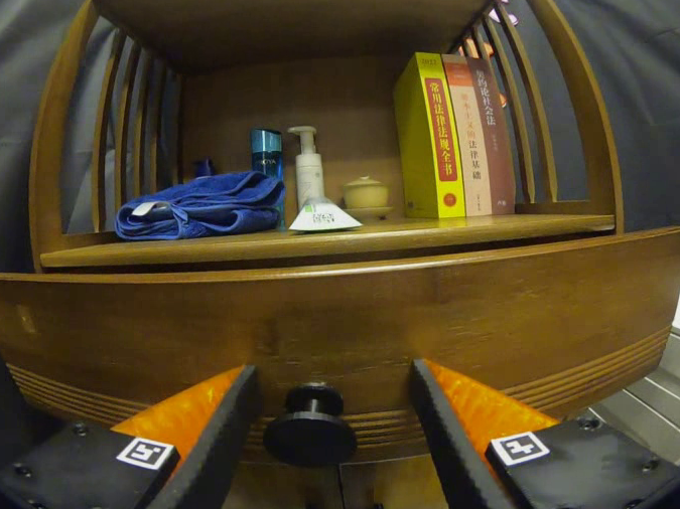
Need to know how much deeper pixel (322,107) is than pixel (301,0). (in m) Return JSON.
=> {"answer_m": 0.209}
Need to know how much deeper pixel (371,69) is than pixel (219,185). (in m) Return JSON.
=> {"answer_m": 0.166}
Need to know how much deeper pixel (445,198) is than pixel (318,333). (in m) Return JSON.
=> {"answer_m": 0.241}
